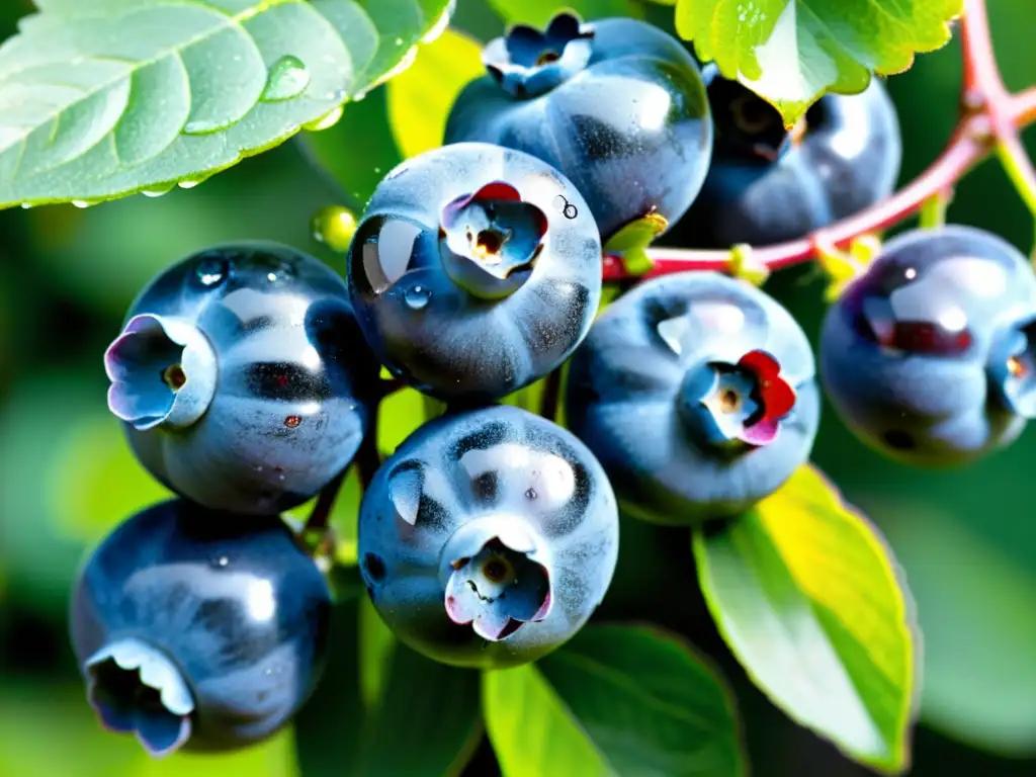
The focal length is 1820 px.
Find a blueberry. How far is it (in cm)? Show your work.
Position in the image: (244, 377)
Edge pixels: (229, 247), (258, 512)
Size in pixels = √((258 - 229)² + (512 - 247)²) = 267 px
Actual size ≈ 1.4 cm
Depth = focal length × actual size / size in pixels = 1820 × 1.4 / 267 = 9.5 cm
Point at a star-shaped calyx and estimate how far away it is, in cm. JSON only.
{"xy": [140, 695], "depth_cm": 10.2}
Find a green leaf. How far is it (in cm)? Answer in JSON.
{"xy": [431, 91], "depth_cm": 12.3}
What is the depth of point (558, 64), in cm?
9.8
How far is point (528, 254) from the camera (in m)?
0.088
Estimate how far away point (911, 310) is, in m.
0.111
